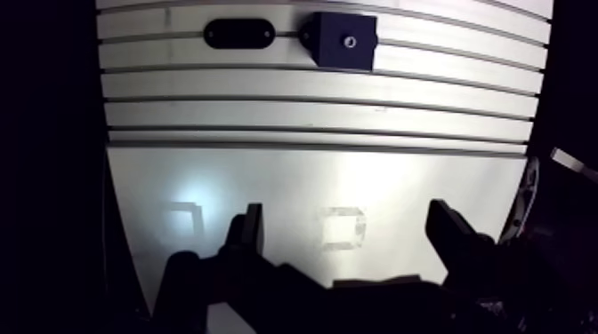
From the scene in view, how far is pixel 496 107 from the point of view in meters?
0.528

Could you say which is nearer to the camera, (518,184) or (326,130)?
(326,130)

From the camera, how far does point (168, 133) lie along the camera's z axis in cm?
53.8

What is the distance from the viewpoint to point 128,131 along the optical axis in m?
0.534

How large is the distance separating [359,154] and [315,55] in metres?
0.187

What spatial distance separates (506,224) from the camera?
0.634 m

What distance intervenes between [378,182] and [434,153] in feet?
0.374

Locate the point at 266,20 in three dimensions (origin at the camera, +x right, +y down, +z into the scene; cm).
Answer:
(-2.8, -21.7, 46.0)

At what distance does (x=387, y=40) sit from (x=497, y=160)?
31.7cm

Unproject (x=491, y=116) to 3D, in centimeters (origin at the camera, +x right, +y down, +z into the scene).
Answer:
(37.7, -9.9, 53.9)

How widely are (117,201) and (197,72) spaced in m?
0.294

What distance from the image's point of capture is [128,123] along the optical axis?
1.725 feet

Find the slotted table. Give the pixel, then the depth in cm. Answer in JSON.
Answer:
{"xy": [311, 115], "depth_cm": 53.3}

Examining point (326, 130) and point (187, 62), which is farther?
point (326, 130)

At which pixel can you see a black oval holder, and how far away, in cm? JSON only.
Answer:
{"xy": [238, 33], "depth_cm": 45.5}

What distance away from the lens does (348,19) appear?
1.320 ft

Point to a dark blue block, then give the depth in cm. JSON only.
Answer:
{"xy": [343, 41], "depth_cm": 41.1}

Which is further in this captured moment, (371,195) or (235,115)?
(371,195)

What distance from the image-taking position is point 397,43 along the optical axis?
1.599 feet

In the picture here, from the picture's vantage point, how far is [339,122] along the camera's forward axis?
53.8cm
